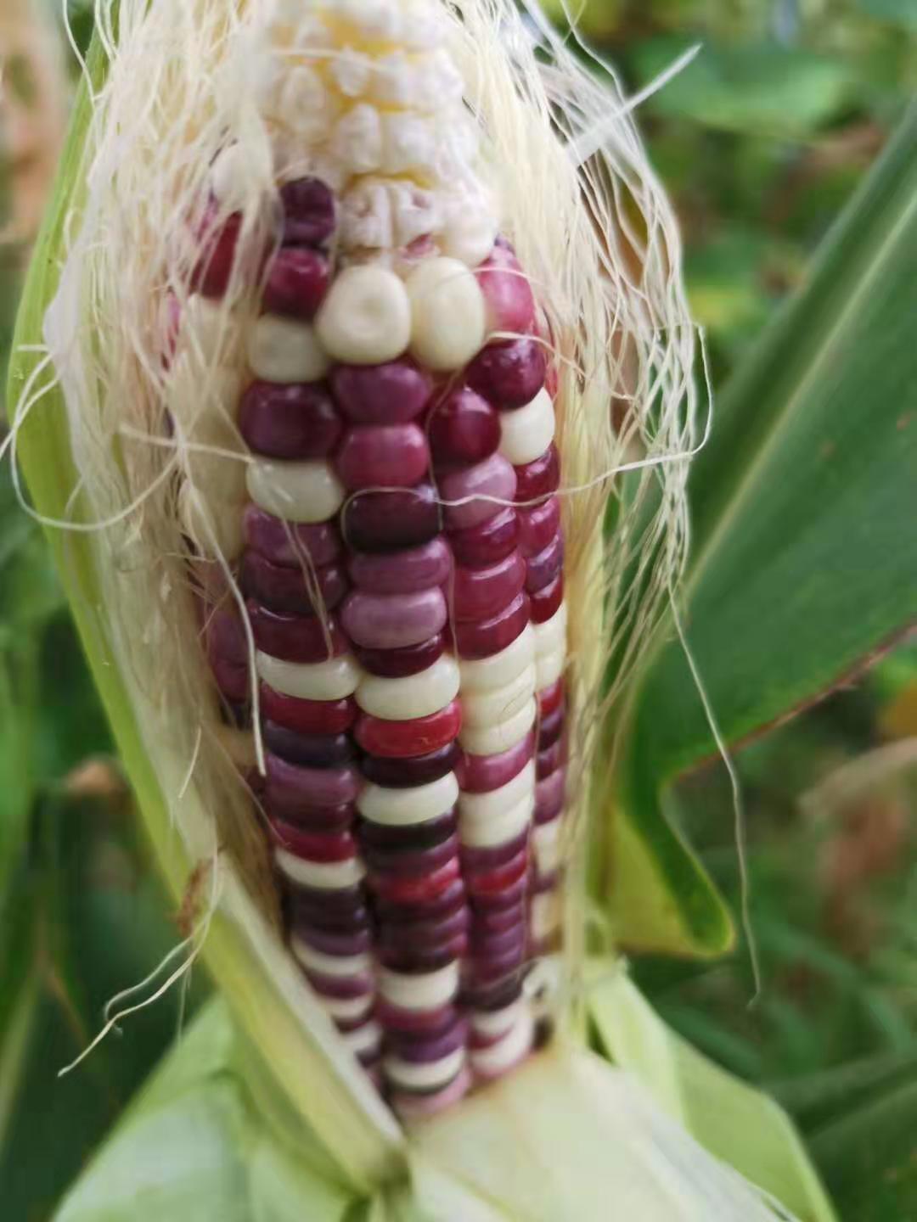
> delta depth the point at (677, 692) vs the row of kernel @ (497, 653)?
Around 45 mm, I think.
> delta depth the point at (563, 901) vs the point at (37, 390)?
Around 43 mm, I think.
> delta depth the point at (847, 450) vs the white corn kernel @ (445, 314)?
Around 57 mm, I think.
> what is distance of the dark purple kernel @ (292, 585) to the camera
It's roughly 143 mm from the lens.
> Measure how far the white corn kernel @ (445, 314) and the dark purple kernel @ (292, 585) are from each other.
Best guess: 27 mm.
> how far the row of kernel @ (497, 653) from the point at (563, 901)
They're about 48 mm apart.
